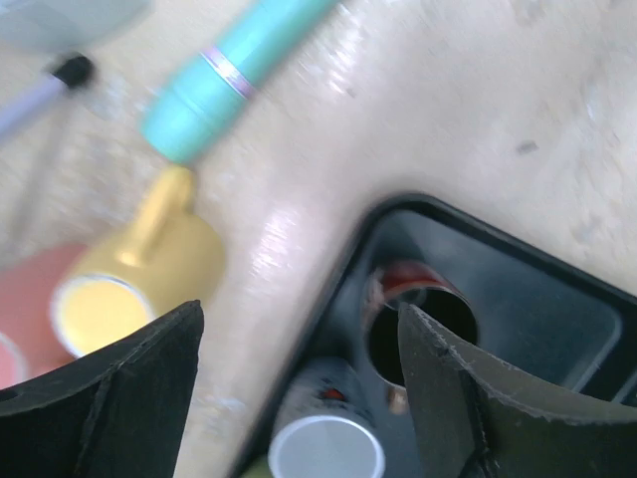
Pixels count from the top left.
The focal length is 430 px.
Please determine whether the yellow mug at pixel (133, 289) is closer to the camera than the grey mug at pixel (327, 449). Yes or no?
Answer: Yes
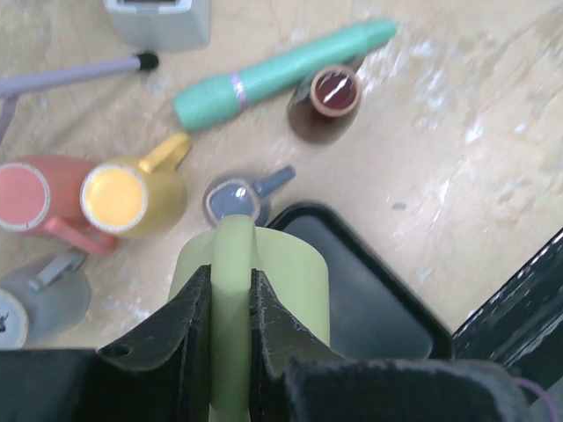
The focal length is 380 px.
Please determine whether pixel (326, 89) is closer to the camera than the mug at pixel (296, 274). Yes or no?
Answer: No
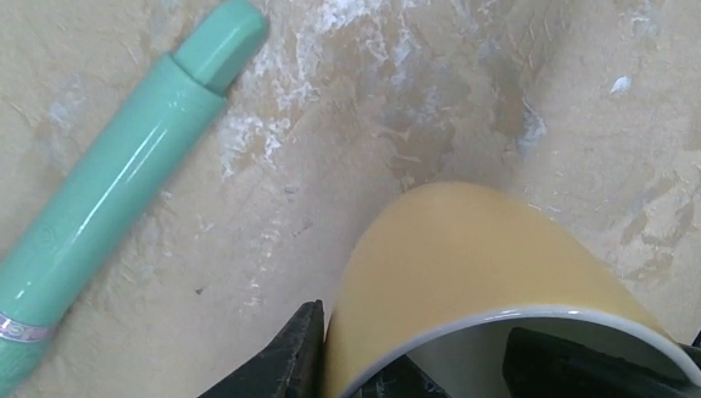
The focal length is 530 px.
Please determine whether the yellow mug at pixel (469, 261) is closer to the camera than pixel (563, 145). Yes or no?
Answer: Yes
